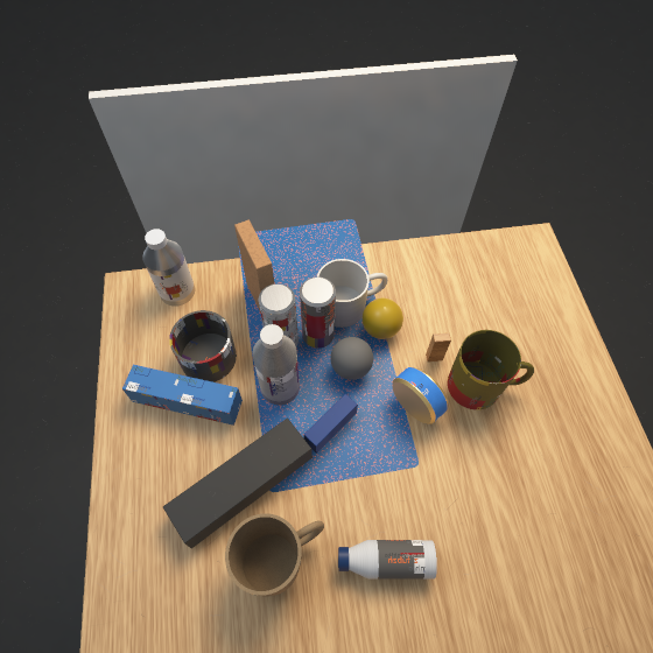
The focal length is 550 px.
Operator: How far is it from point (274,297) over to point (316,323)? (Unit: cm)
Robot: About 8 centimetres
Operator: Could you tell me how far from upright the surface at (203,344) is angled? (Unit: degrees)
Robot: About 90 degrees
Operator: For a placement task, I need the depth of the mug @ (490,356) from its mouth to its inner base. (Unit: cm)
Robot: About 10 centimetres
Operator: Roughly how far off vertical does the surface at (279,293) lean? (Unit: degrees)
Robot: About 90 degrees
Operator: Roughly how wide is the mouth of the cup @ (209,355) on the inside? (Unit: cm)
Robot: About 8 centimetres
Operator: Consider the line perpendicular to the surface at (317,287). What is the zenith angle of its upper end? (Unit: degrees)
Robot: About 0 degrees
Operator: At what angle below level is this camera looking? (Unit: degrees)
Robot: About 60 degrees
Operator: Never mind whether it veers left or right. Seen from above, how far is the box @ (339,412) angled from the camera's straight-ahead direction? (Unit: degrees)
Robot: About 43 degrees
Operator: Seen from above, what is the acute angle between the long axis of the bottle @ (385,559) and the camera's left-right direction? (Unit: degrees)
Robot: About 0 degrees
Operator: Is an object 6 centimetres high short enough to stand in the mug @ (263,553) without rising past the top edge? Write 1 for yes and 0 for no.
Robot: 1
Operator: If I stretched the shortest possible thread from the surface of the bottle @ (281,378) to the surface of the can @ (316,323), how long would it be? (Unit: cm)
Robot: About 5 centimetres
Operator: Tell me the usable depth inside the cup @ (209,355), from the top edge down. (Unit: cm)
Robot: About 7 centimetres
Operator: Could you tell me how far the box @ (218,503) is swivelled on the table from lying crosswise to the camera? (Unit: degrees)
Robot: About 38 degrees
